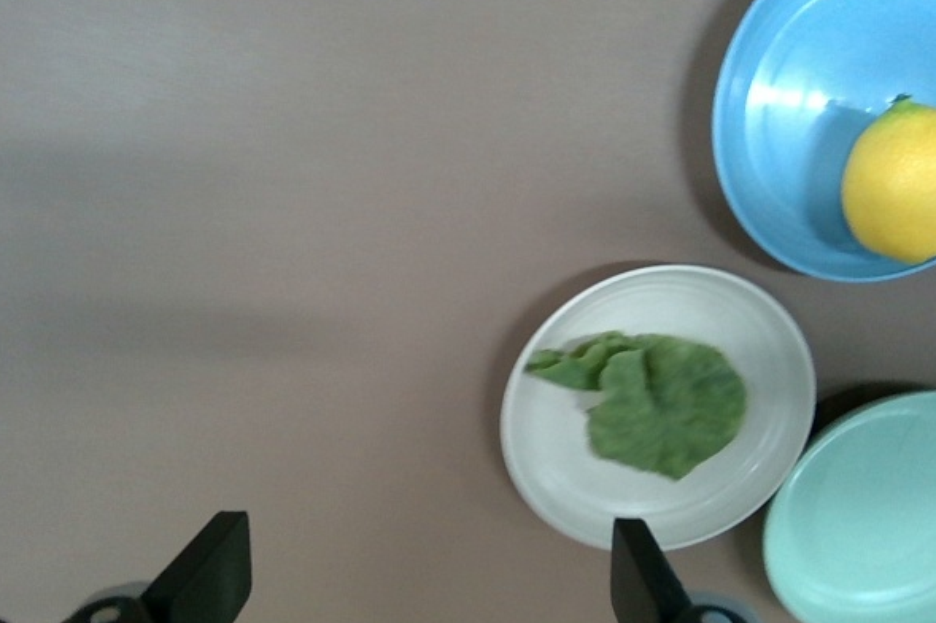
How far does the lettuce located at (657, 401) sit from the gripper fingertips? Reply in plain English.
My estimate: 26.6 centimeters.

